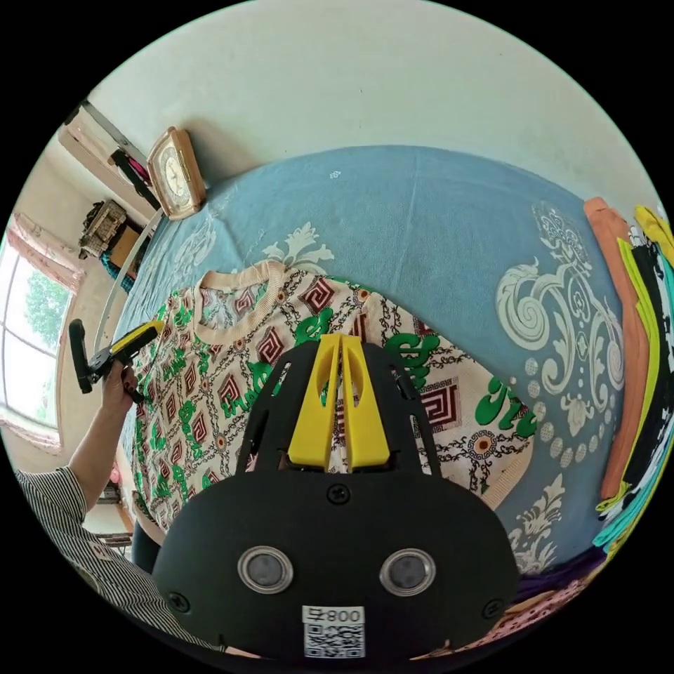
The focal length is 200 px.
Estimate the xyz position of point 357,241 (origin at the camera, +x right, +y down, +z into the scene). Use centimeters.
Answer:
(1.8, -11.0, 19.5)

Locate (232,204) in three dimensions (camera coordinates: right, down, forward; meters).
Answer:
(-0.240, -0.307, 0.334)

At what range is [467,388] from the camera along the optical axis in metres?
0.127

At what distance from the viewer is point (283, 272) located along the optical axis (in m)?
0.207

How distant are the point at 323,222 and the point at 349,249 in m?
0.066

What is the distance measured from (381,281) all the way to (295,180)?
276mm

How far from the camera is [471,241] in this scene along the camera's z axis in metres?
0.154

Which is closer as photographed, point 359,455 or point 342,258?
point 359,455

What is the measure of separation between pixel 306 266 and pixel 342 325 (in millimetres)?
87

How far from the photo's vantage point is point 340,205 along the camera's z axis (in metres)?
0.219

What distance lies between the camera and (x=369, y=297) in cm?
17.0

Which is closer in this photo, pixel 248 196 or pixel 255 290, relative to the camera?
pixel 255 290

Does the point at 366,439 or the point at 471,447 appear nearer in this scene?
the point at 366,439

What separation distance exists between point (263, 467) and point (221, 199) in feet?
1.958

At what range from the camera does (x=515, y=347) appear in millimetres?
121

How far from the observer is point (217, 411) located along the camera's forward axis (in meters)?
0.193

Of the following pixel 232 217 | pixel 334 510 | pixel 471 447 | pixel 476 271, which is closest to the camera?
pixel 334 510

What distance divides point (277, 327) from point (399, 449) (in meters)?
0.168

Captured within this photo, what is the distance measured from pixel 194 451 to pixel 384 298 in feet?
0.947

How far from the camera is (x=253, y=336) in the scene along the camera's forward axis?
20.4cm

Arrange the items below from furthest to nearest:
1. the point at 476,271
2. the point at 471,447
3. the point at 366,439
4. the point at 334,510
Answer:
the point at 476,271
the point at 471,447
the point at 366,439
the point at 334,510

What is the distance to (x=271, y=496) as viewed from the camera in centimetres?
4.2

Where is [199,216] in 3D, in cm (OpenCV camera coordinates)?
(-39.9, -35.8, 40.3)
